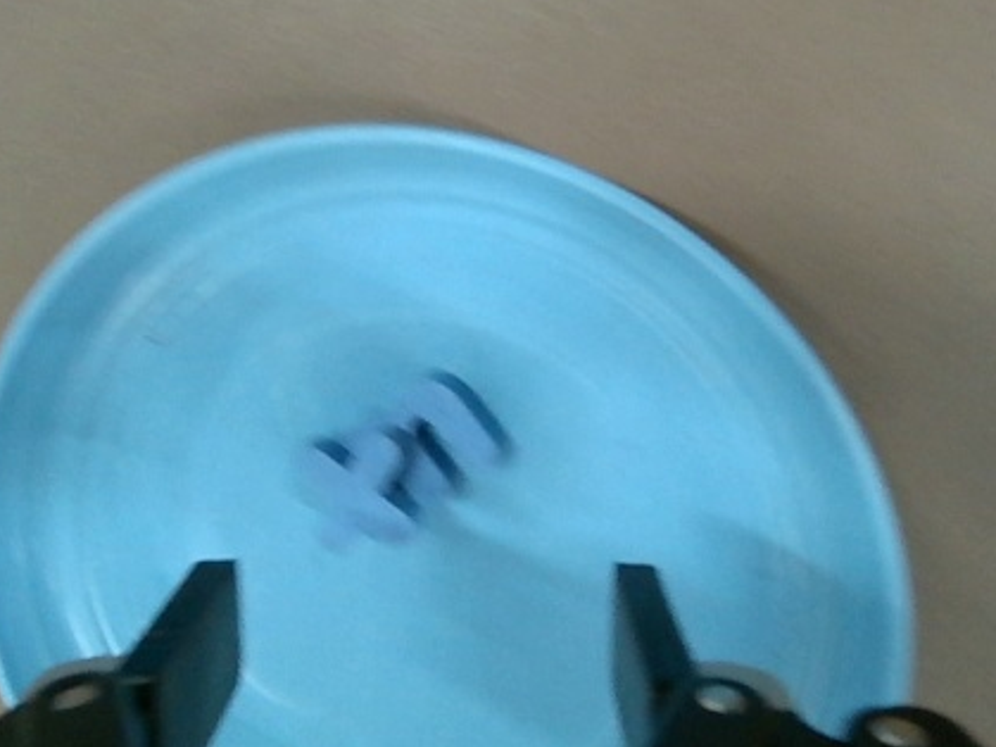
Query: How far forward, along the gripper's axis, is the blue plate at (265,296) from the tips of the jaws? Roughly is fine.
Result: approximately 4 cm
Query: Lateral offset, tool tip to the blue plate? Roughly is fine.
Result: left by 4 cm
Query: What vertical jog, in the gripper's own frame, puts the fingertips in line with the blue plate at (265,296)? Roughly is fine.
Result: up by 6 cm
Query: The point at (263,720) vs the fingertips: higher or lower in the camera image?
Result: lower
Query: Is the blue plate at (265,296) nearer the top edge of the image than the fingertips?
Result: yes
